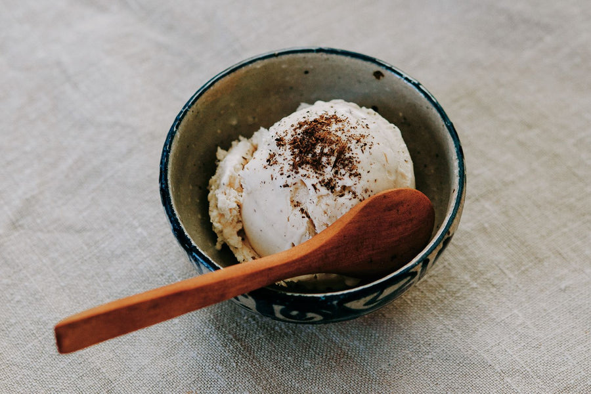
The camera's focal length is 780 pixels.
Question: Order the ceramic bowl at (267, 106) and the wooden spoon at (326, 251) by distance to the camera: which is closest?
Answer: the wooden spoon

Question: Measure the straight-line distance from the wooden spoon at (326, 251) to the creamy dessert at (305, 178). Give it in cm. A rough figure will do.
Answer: 3 centimetres

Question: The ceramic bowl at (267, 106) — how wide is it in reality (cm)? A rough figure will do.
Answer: 11 centimetres

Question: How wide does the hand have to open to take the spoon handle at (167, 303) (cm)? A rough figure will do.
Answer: 1 centimetre

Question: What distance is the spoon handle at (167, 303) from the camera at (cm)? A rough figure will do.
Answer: 25 centimetres

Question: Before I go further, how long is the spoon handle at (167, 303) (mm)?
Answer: 80 millimetres

